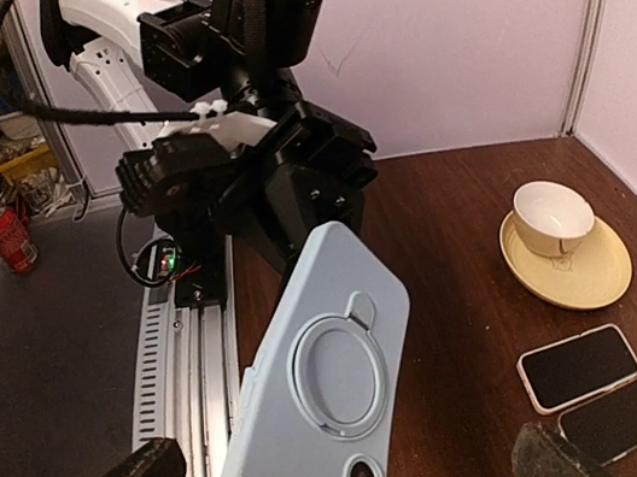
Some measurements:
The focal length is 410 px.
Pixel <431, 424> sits 0.369 metres from the camera.
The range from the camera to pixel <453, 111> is 0.720 metres.
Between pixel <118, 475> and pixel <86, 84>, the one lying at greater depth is pixel <86, 84>.
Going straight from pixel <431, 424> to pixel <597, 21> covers 0.783 metres.
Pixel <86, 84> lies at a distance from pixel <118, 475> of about 0.486 metres.
